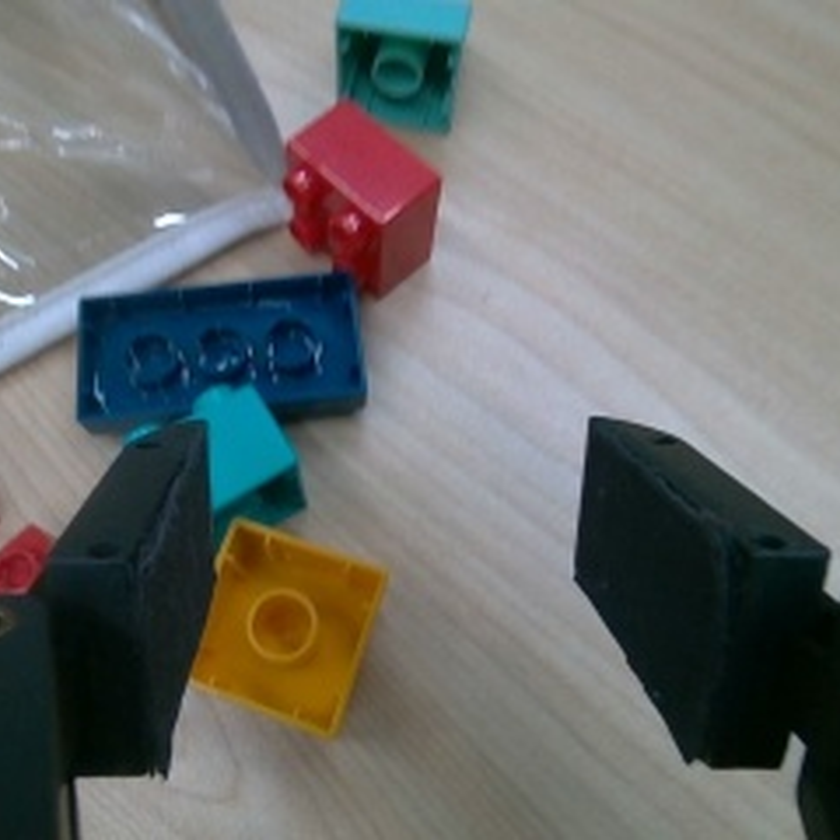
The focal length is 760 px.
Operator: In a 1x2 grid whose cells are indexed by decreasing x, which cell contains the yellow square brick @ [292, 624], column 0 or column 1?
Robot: column 1
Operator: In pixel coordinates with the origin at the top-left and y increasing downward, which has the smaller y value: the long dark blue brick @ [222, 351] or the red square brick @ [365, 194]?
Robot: the red square brick
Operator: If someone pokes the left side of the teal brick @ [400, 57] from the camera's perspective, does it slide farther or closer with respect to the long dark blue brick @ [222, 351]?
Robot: farther
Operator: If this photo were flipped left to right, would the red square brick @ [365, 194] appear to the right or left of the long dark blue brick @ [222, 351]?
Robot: left
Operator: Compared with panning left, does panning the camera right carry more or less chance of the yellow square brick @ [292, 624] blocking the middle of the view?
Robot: less
